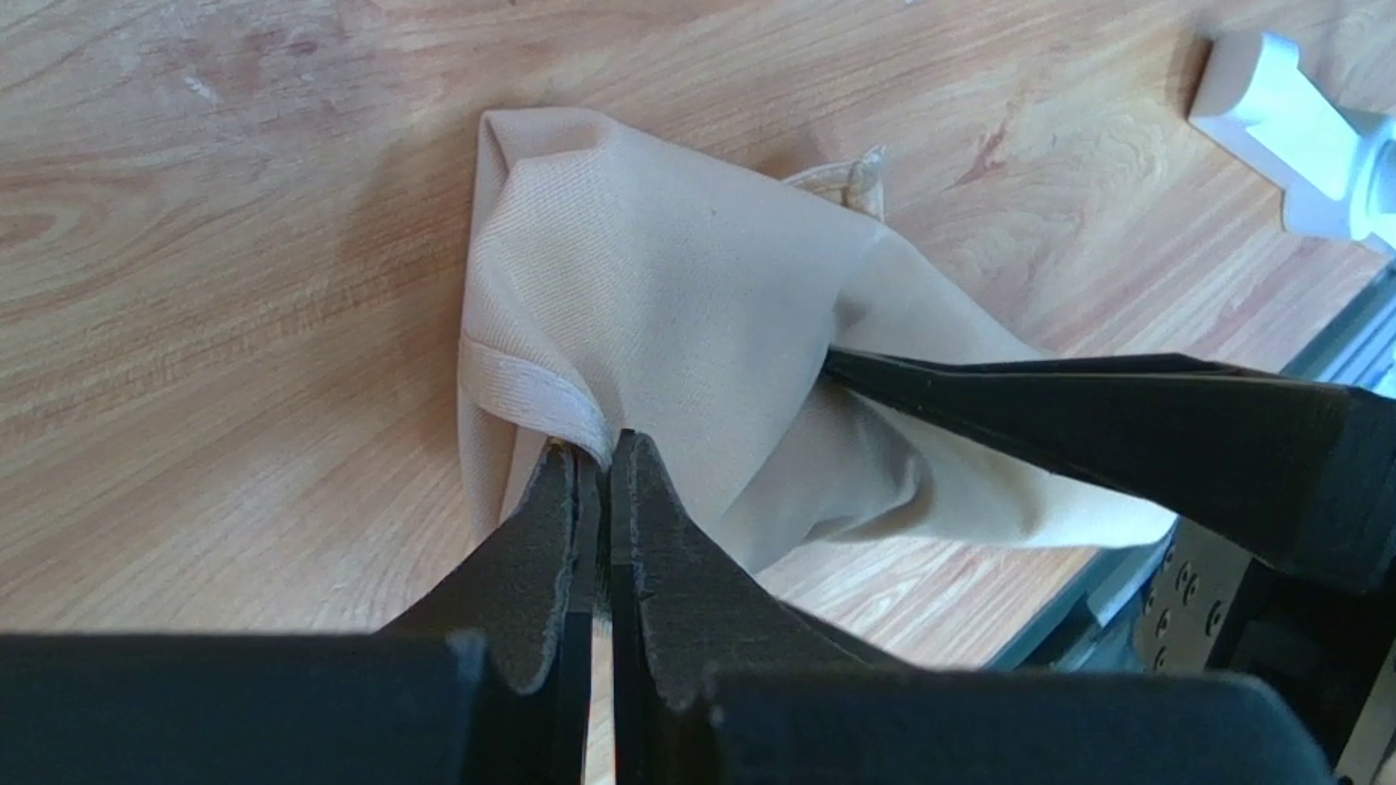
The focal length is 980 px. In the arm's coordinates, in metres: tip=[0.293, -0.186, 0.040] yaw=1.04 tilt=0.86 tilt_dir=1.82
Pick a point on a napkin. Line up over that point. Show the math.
Napkin: at (674, 280)
Spot straight below the gripper: (485, 393)
Gap right in the picture: about 0.028 m
Gap up in the picture: about 0.020 m
Picture right, in the arm's axes = (cos(yaw), sin(yaw)) = (cos(1.04), sin(1.04)) = (0.506, 0.862)
Picture up, in the arm's axes = (-sin(yaw), cos(yaw)) = (-0.862, 0.506)
Move = gap right * picture right + gap up * picture up = 0.028 * (0.506, 0.862) + 0.020 * (-0.862, 0.506) = (-0.003, 0.034) m
Target = tip + move = (0.293, -0.186) + (-0.003, 0.034) = (0.290, -0.152) m
Distance to move = sqrt((-0.003)^2 + 0.034^2) = 0.034 m
Lined up to begin with (within 0.02 m)? 0.034 >= 0.02, so no
